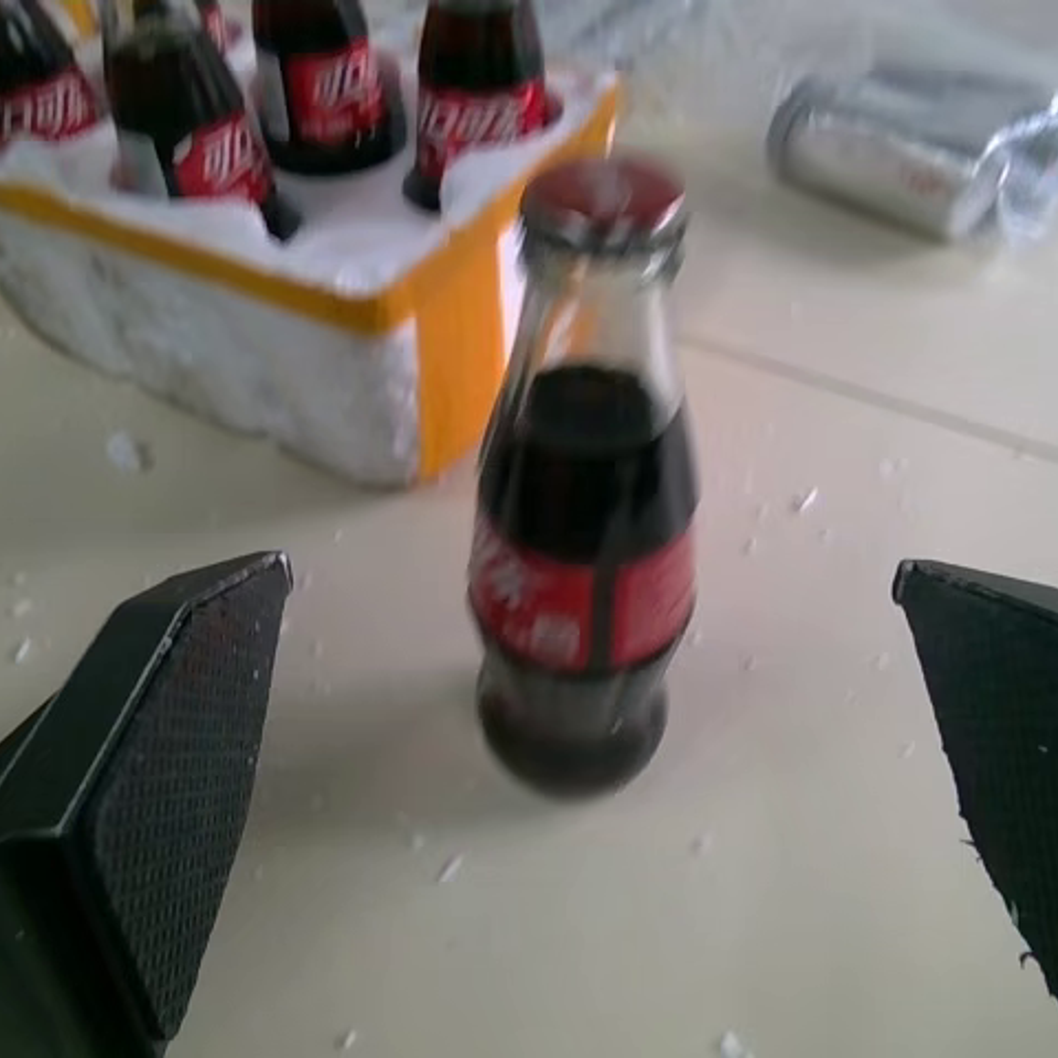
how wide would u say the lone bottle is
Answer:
about 45 mm
